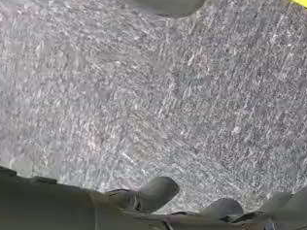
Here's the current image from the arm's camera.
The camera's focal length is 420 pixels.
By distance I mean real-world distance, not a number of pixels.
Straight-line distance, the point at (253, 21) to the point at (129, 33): 39.4 centimeters.
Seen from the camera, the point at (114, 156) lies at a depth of 126.0 centimeters.
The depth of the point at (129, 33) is 118.7 centimeters.
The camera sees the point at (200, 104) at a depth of 103.2 centimeters.
